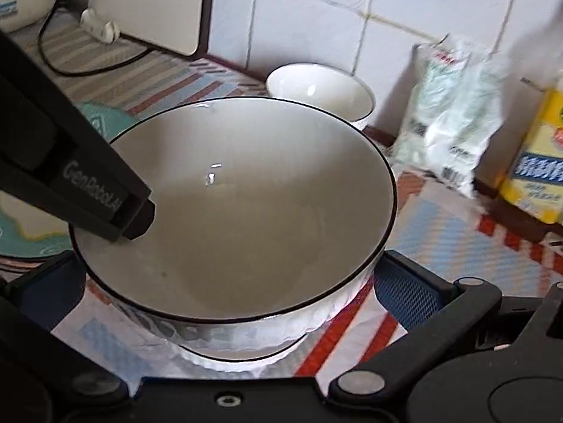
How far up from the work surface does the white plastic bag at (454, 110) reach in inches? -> Its top is 5.1 inches up.
